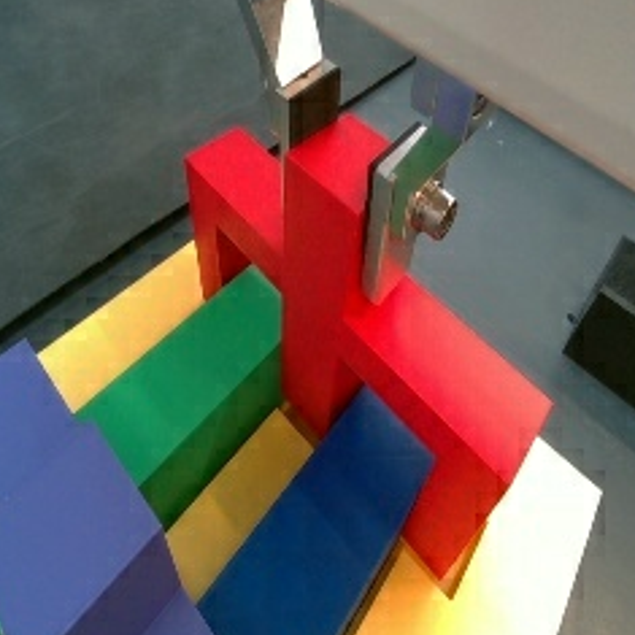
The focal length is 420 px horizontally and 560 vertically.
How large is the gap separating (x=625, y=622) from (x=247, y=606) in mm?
206

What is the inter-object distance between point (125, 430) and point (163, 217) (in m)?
0.21

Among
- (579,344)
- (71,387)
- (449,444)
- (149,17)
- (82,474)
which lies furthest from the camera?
(149,17)

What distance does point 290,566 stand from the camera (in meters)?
0.14

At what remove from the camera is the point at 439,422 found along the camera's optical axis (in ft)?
0.41

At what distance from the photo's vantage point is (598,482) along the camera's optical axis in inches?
10.08

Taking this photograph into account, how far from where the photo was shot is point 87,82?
0.983 feet

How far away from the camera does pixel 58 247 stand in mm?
287

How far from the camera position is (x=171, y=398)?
6.49 inches

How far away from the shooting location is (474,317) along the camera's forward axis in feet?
1.04

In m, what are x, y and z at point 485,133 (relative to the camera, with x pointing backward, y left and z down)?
(-0.464, -0.184, -0.151)

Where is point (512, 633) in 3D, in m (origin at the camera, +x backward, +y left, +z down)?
(-0.159, -0.074, 0.090)

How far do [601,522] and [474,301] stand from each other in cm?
13.7

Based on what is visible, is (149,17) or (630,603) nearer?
(630,603)

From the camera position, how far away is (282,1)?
4.59 inches

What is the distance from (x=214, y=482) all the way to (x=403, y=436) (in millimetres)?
80

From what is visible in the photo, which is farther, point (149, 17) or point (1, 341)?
point (149, 17)

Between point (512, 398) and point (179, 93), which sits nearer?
point (512, 398)

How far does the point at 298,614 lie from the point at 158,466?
0.06m

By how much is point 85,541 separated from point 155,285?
6.03 inches

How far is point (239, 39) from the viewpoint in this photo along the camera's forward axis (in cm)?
37.7

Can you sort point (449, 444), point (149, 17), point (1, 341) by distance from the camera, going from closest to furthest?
point (449, 444)
point (1, 341)
point (149, 17)

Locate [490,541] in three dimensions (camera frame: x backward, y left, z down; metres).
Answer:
(-0.176, -0.073, 0.071)
